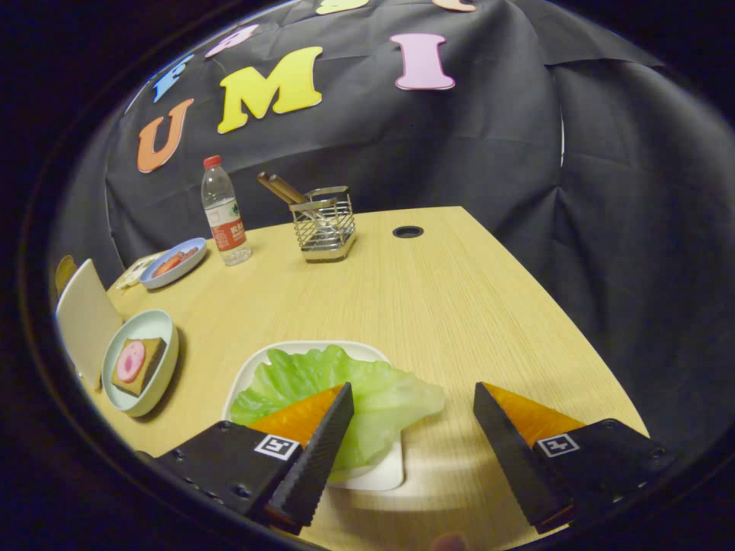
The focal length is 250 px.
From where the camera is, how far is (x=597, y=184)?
1.214 ft

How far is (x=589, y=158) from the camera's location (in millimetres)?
366

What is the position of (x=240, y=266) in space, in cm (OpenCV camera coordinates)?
(-25.9, -2.1, 44.7)

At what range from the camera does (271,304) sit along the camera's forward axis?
0.303m

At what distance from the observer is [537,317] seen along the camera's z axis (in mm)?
191

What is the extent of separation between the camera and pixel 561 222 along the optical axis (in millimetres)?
560

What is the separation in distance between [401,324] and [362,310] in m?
0.050

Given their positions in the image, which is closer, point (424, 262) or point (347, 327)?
point (347, 327)

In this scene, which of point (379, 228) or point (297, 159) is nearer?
point (379, 228)

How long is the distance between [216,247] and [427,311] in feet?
2.016

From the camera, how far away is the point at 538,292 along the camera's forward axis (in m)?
0.222

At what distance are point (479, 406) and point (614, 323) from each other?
604mm

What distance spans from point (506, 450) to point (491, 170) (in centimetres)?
75.3

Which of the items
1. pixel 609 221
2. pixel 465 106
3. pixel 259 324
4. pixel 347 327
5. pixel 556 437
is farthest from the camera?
pixel 465 106

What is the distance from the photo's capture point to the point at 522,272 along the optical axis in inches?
10.35

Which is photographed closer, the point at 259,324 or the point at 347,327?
the point at 347,327

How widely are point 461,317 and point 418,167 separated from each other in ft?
1.885

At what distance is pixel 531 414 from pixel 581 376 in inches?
3.71

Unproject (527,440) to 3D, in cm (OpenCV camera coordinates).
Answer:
(6.0, 7.8, 6.1)

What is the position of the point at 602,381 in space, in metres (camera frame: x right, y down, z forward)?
(0.175, 0.097, 0.104)

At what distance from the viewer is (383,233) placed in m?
0.453

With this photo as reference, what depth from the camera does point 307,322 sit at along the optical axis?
258 millimetres

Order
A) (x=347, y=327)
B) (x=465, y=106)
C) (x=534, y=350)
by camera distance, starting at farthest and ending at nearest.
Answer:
(x=465, y=106)
(x=347, y=327)
(x=534, y=350)
